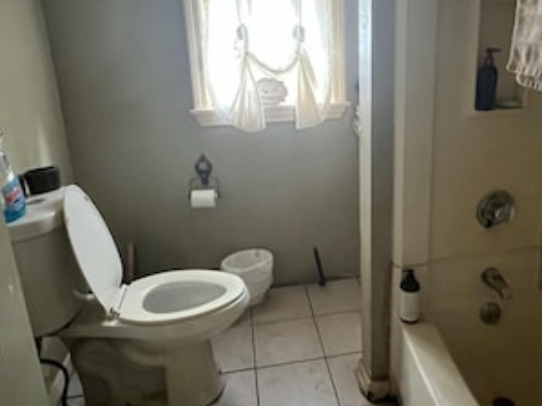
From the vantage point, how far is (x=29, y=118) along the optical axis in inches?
70.3

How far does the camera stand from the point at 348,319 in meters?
2.23

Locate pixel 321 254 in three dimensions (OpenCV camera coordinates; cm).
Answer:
(32, 28, 253)

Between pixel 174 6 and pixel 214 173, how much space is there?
0.82 meters

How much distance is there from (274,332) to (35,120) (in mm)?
1386

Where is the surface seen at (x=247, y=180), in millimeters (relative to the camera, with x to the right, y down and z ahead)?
(-99, -131, 2358)

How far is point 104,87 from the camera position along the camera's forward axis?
7.09ft

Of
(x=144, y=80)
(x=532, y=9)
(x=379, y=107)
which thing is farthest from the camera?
(x=144, y=80)

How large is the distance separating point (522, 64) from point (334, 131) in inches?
53.2

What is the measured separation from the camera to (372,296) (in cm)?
160

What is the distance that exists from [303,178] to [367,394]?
109 centimetres

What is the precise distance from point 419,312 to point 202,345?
0.83 m

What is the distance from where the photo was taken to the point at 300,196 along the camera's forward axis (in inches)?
94.3

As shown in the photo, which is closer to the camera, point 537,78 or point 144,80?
point 537,78

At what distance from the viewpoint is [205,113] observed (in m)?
2.22

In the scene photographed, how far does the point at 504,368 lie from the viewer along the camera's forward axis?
1.55 metres

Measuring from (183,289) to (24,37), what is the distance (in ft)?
3.80

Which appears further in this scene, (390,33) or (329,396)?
(329,396)

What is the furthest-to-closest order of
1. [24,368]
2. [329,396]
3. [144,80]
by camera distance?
1. [144,80]
2. [329,396]
3. [24,368]

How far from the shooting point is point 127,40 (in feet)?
6.89

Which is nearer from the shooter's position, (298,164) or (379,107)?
(379,107)

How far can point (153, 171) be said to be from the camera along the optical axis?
7.59 ft

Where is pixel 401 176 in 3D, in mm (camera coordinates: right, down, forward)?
(436, -90, 1386)
